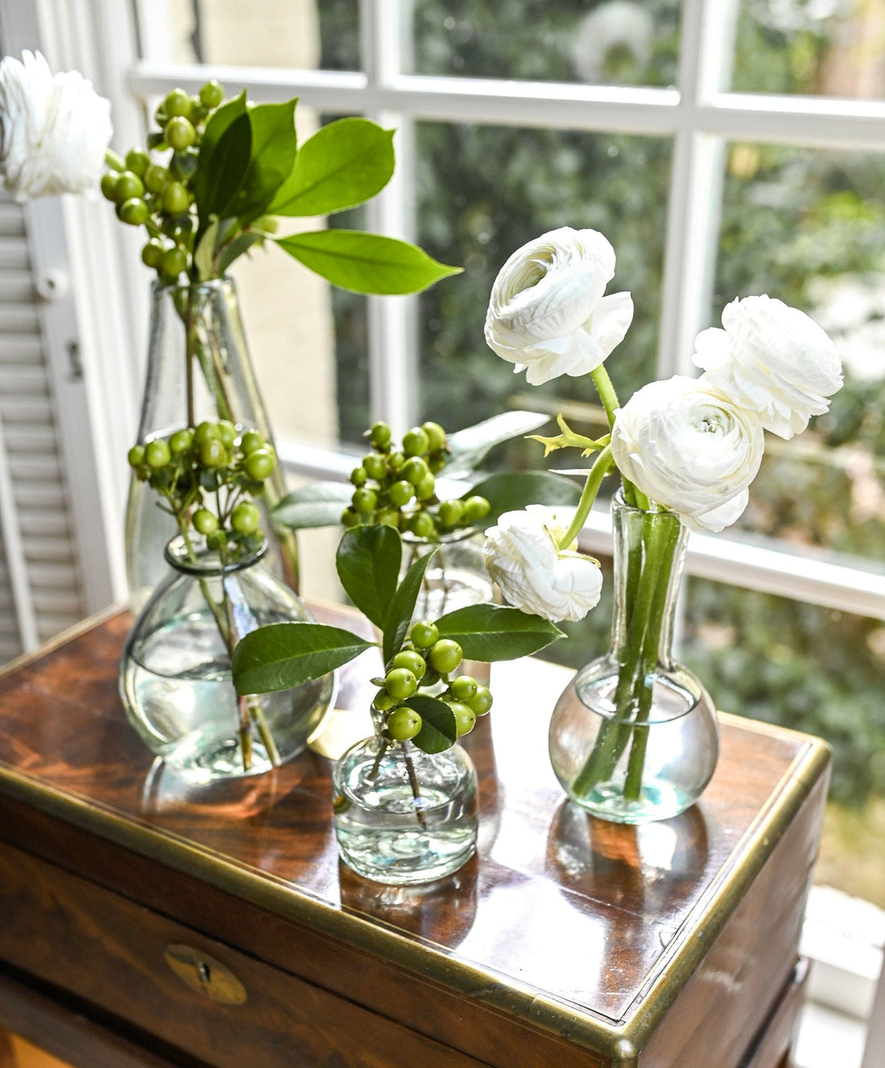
I need the actual distance from the green leaf at column 364, row 262 to the tall clear glass vase at column 636, row 692, not the on-screen one. Answer in inches. Roughly is fine. Number only.
=> 9
What's your best estimate of how long the vase neck at column 646, row 576 is (inches)? Roughly is fine. Number only.
=> 2
camera to the green leaf at column 364, row 262 distance pls
Answer in inches. Roughly is fine. Number only.
=> 31
Report the depth value at the cluster of green berries at column 166, row 179. Answer in inches. Roughly is fine. Number only.
=> 30
Depth of the tall clear glass vase at column 636, row 692 from the viewer (inches)? Roughly is fine. Number only.
=> 28
Give me the longest visible dimension of the green leaf at column 364, row 262. Answer in inches. Roughly is fine. Number only.
=> 3
What's the tall clear glass vase at column 636, row 692's width (inches)? Roughly is fine. Number only.
=> 2
How wide do my fingers need to spread to hold the vase neck at column 646, row 576 (inches)? Roughly is fine. Number only.
=> 1
